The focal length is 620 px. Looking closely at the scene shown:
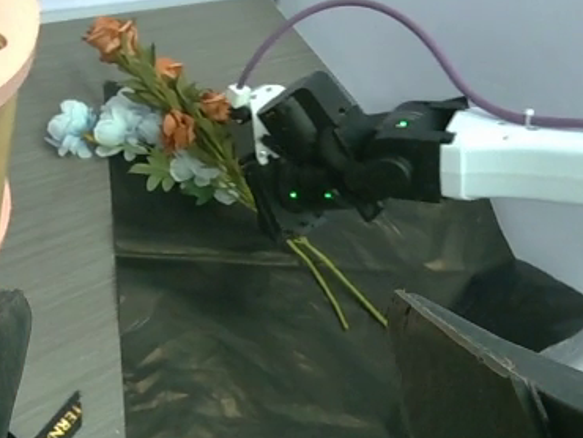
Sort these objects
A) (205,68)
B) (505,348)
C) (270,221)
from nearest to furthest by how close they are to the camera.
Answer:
(505,348) → (270,221) → (205,68)

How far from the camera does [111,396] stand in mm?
567

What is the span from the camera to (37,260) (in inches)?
24.01

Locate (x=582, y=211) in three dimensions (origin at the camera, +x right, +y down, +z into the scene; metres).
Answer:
(0.387, -0.009, 0.875)

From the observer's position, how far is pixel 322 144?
0.528 m

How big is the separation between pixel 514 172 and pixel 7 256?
0.472 meters

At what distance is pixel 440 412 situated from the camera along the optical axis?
118 mm

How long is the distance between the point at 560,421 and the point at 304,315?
645 mm

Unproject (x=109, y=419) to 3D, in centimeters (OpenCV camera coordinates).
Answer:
(-16.8, 18.6, 55.5)

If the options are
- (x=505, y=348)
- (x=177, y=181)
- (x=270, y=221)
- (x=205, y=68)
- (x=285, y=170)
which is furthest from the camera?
(x=205, y=68)

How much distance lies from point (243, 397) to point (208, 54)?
0.523 m

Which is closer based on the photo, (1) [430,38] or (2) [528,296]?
(2) [528,296]

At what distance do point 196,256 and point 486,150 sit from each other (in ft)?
1.159

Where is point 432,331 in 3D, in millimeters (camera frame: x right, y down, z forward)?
(27, 22, 122)

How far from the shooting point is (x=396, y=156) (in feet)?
1.619

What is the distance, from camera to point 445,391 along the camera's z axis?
0.115m

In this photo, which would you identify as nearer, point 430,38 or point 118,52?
point 118,52

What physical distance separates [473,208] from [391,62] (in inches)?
10.54

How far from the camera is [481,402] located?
0.101m

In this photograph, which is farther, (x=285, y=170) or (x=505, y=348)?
(x=285, y=170)

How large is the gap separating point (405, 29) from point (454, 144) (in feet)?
1.813

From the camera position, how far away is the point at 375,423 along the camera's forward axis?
68.1 cm

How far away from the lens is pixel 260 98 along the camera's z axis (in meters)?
0.610
